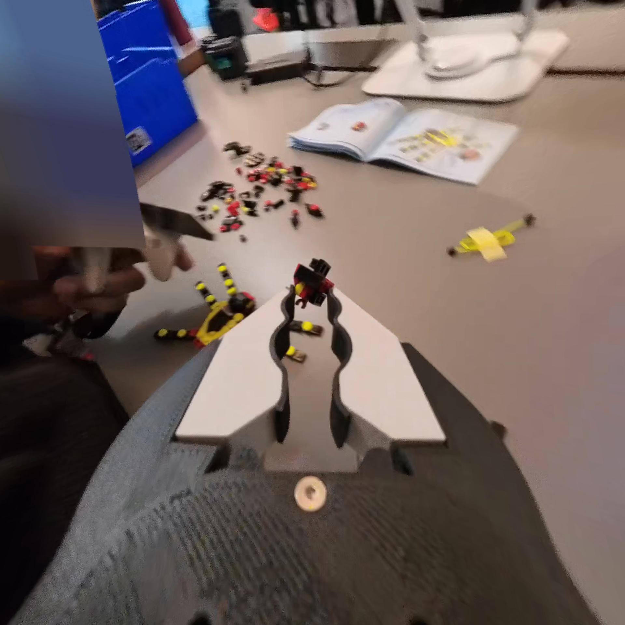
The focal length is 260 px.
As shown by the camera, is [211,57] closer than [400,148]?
No

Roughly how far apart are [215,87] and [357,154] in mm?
506

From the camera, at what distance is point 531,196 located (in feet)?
0.78

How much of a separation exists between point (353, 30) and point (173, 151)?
1.509ft

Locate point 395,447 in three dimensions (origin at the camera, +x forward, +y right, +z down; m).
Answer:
(0.063, 0.020, 0.032)

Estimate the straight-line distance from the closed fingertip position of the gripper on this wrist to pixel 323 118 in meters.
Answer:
0.36

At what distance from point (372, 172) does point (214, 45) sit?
22.01 inches

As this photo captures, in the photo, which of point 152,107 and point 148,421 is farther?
point 152,107

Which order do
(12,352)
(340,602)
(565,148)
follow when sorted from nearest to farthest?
1. (340,602)
2. (12,352)
3. (565,148)

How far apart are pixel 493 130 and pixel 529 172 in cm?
7.9

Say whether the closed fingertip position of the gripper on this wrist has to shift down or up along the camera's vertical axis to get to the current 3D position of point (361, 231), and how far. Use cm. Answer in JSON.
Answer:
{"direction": "up", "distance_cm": 6.9}

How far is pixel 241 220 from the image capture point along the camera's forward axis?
0.33 metres

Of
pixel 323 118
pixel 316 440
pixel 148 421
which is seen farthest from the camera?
pixel 323 118

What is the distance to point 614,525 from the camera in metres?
0.13

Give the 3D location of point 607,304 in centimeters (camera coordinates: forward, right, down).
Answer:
(17.9, 20.1, -0.6)

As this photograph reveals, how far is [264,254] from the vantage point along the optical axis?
0.29 metres

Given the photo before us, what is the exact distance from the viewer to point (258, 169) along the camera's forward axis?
0.38 m

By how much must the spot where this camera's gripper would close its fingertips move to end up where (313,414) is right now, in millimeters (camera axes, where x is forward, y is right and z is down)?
(42, 1, 90)

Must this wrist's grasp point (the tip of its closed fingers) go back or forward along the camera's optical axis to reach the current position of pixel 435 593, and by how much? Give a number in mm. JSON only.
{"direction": "back", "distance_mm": 114}

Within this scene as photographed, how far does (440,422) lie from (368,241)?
0.22m

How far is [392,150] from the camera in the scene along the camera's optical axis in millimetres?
306

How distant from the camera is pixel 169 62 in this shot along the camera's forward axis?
44.6cm

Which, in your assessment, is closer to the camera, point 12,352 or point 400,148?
point 12,352

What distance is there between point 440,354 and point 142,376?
266mm

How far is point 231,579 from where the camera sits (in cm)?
4.0

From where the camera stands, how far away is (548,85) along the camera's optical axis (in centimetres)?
30.8

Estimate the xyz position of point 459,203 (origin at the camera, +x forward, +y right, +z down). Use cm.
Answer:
(25.6, 14.4, -10.7)
